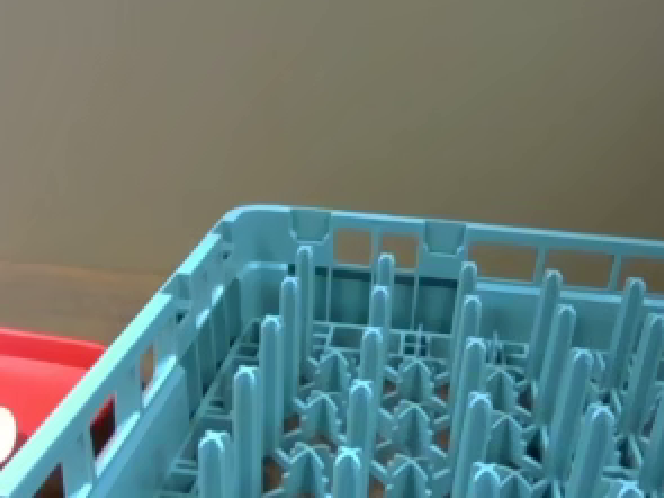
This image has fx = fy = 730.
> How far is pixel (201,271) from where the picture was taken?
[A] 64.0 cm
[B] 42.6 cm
B
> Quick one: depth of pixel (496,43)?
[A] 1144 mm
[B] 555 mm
B
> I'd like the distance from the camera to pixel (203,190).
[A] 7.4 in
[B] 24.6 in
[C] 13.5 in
B
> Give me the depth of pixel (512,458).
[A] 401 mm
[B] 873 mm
A
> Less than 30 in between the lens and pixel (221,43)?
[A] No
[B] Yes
B
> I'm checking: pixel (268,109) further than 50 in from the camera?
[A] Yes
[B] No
B
